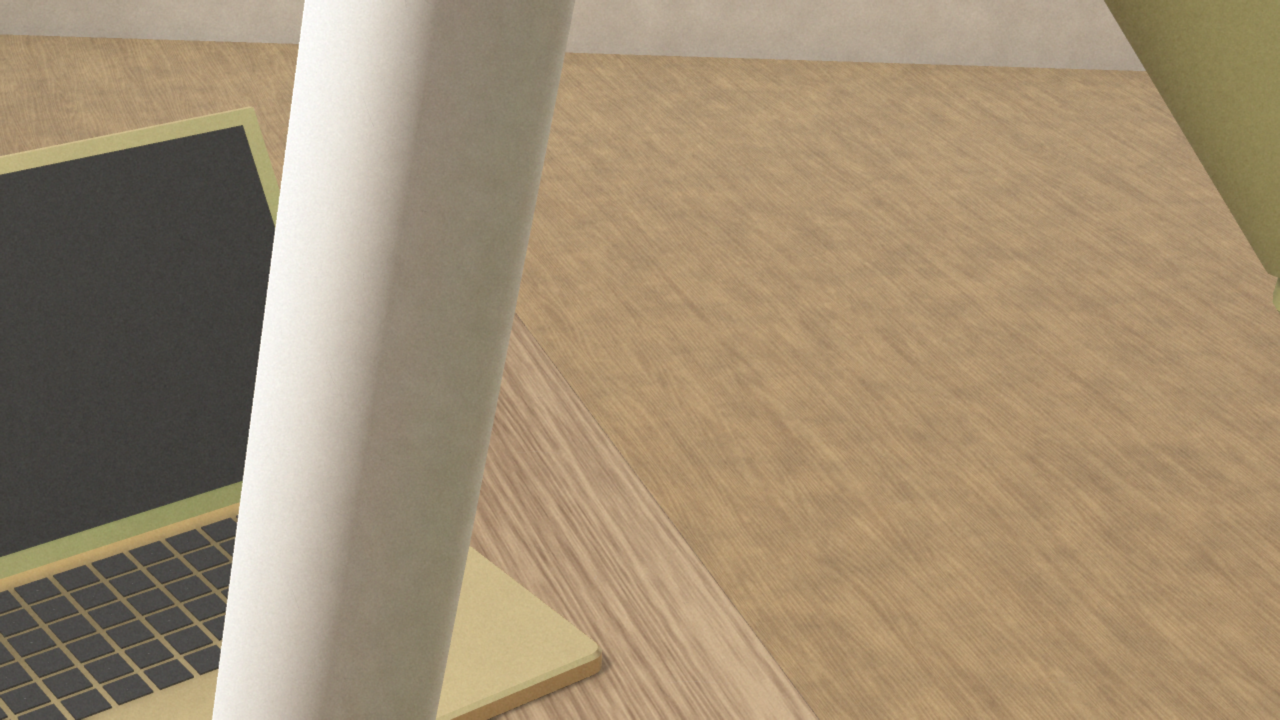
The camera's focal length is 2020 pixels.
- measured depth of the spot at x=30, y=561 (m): 0.952
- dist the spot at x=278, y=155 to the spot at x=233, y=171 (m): 2.486
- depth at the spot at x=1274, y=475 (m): 2.565
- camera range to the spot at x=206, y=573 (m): 0.951
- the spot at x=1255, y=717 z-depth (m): 2.097
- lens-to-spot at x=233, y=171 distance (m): 1.041
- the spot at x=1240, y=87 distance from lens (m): 0.333
